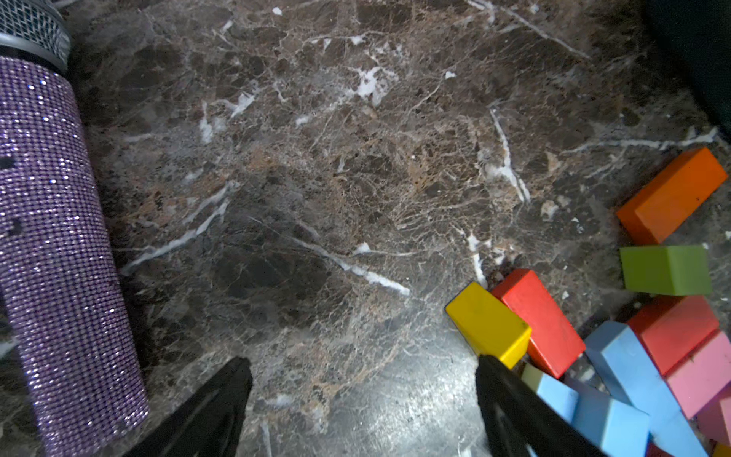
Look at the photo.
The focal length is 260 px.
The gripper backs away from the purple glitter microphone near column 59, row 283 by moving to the right.
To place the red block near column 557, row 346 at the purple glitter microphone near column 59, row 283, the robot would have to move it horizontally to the left in the image.
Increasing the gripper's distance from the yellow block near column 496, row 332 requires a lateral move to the left.
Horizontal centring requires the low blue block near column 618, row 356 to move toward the left.
